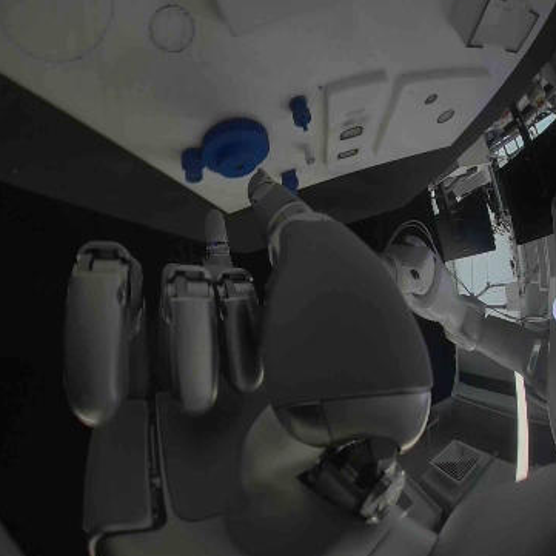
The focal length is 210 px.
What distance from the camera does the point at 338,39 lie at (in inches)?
3.44

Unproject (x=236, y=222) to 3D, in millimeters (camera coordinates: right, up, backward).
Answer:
(-80, 85, -388)

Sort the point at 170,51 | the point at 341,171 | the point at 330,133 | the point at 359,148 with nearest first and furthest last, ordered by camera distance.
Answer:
the point at 170,51
the point at 330,133
the point at 359,148
the point at 341,171

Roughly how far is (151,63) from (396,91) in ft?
0.60

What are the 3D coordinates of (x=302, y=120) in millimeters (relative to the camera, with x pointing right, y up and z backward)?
(20, 93, -135)

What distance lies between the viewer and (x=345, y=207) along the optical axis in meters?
0.47

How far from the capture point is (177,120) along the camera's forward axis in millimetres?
120

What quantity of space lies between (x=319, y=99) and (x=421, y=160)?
0.892ft

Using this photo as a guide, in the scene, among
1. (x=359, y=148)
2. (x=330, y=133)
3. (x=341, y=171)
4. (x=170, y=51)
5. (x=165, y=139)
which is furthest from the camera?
(x=341, y=171)

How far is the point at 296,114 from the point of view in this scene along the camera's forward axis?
13.4 centimetres

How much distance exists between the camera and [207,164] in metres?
0.16

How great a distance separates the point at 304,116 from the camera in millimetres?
133

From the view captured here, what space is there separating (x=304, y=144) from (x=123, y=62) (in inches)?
6.69

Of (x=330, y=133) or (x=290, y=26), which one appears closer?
(x=290, y=26)

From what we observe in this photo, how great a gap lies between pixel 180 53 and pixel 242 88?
4.7 cm

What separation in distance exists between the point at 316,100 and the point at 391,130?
0.10 m

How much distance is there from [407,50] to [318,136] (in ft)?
0.35

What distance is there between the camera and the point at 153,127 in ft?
0.38

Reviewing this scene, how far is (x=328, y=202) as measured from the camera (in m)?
0.41

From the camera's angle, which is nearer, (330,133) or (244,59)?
(244,59)

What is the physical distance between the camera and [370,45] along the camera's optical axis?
9.2cm

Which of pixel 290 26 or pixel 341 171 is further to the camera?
pixel 341 171

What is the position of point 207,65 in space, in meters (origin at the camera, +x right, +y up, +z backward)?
(-0.040, 0.097, -0.088)
